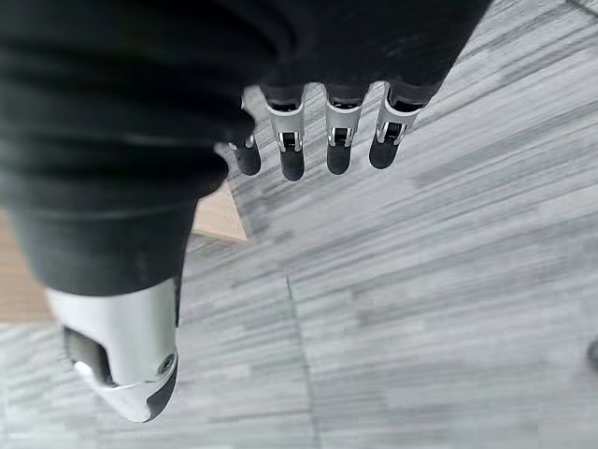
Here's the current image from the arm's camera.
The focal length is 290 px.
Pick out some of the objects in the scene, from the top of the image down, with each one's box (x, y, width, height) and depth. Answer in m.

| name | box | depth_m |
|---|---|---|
| dark round object | [369, 137, 29, 32] | 0.219 |
| dark round object | [327, 143, 24, 32] | 0.216 |
| dark round object | [280, 150, 25, 31] | 0.232 |
| dark round object | [587, 339, 11, 31] | 0.440 |

